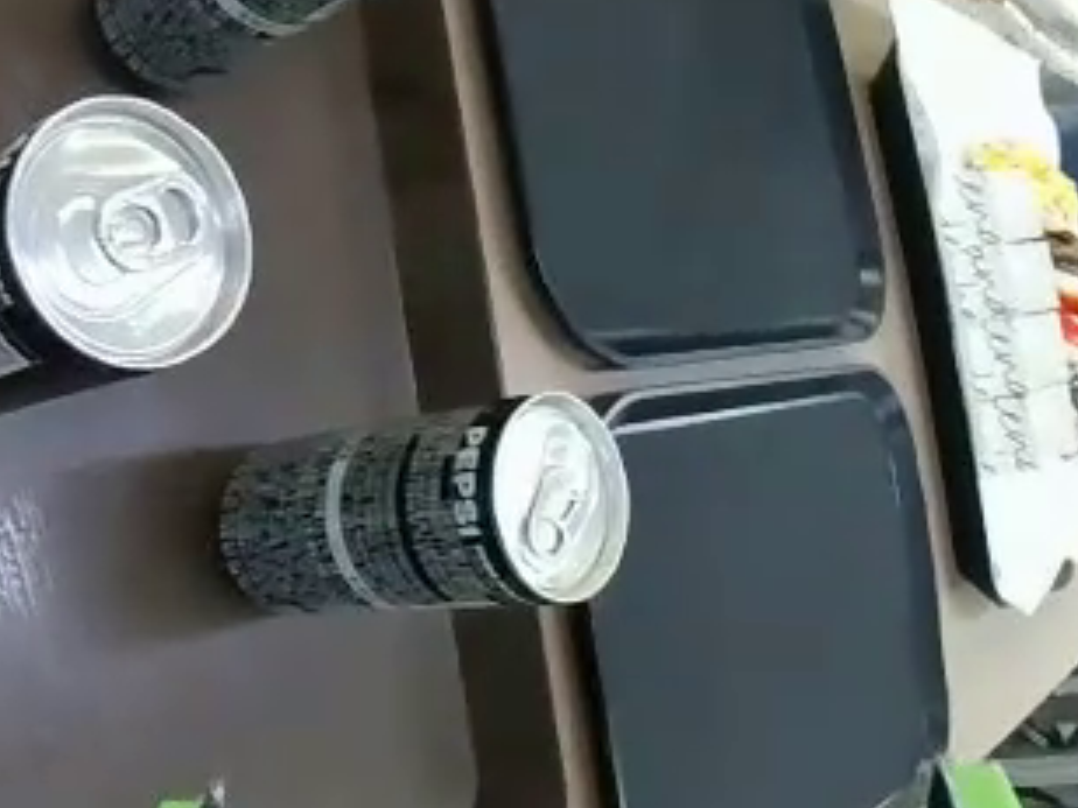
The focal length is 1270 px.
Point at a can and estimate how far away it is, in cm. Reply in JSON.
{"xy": [481, 501], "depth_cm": 28.7}
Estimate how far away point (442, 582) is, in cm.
30.6
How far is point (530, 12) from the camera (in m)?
0.52
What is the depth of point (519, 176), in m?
0.49
